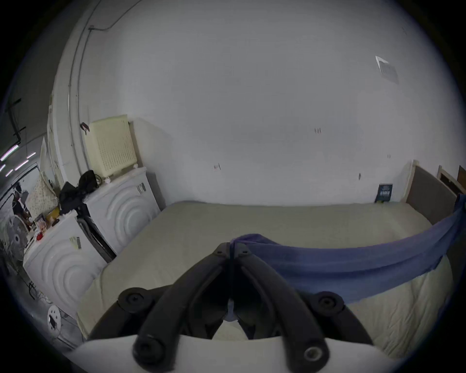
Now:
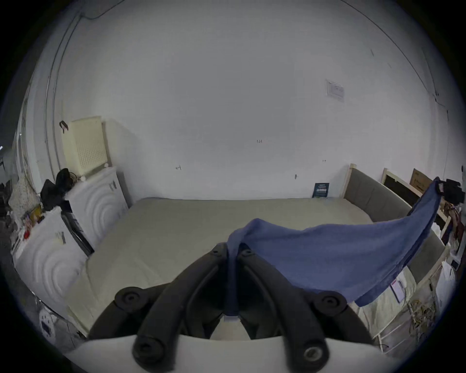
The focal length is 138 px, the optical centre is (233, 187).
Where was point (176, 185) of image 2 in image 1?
[215, 187]
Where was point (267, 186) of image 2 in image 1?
[326, 189]
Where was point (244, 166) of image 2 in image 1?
[299, 164]
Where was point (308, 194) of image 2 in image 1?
[371, 198]
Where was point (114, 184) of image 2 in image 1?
[143, 187]
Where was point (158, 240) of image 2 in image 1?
[186, 257]
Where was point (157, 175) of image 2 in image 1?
[192, 176]
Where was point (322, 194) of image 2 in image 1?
[385, 198]
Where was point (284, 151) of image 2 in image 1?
[346, 144]
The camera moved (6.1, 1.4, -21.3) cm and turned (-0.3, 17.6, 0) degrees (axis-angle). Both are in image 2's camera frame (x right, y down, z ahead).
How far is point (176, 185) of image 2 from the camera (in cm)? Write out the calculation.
In image 1: (215, 187)
Lens distortion: small
With the camera's turn undone = (215, 187) rotated by (0.3, -17.6, 0) degrees = (169, 186)
Shift in x = 169 - 176 = -7 px, too small to triangulate
Depth by eye ≈ 110.8 cm
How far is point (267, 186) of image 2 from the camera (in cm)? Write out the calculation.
In image 1: (326, 189)
Lens distortion: too large to triangulate
Depth by eye ≈ 111.3 cm
